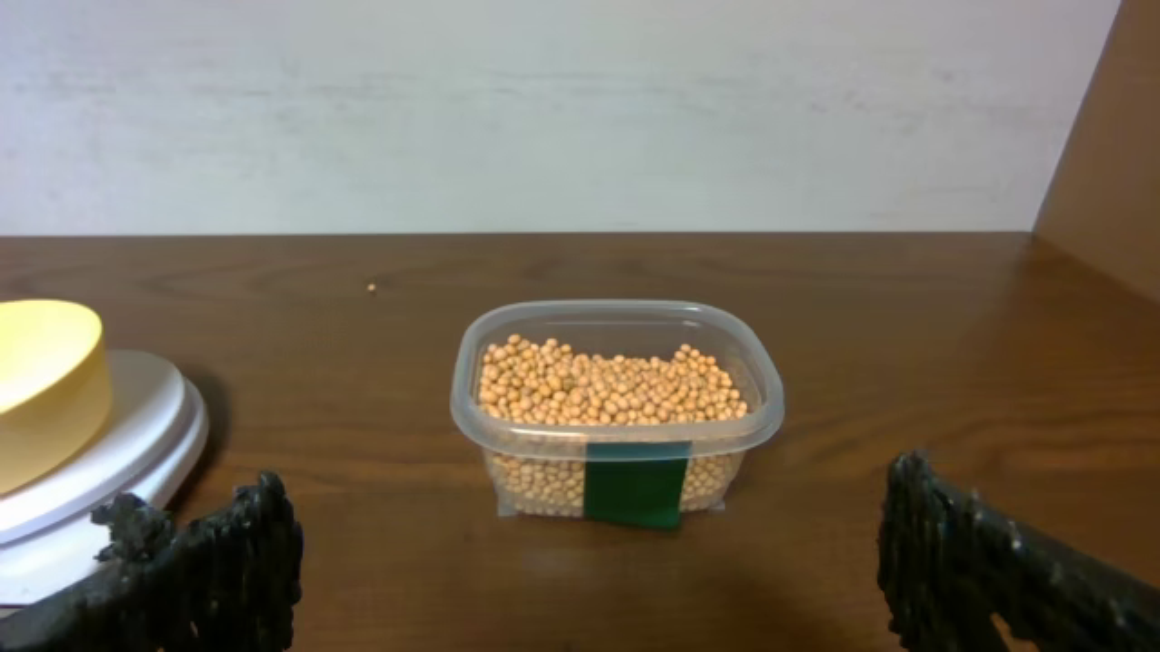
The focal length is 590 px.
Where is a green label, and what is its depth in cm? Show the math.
Pixel: (629, 488)
Opposite edges: (584, 485), (682, 485)
Apparent size = 682 - 584 = 98 px
True size: about 4.6 cm
Distance = focal length * true size / apparent size = 590 * 4.6 / 98 = 27.7 cm
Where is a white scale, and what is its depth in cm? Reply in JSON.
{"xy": [138, 459], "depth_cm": 28.6}
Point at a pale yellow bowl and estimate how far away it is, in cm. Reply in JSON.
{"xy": [55, 372], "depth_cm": 26.8}
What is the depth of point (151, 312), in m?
0.474
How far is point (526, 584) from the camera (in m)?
0.273
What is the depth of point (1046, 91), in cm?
57.8
